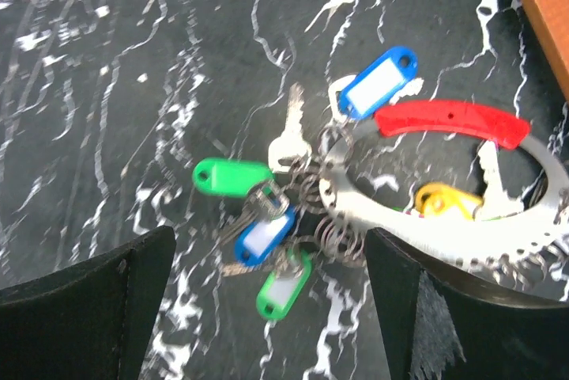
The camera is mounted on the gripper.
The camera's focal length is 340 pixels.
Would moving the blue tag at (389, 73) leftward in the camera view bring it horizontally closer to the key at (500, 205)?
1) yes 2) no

2) no

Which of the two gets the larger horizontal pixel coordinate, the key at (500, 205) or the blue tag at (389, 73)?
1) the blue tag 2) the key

2) the key

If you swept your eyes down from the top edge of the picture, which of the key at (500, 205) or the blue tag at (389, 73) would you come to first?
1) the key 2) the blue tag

2) the blue tag

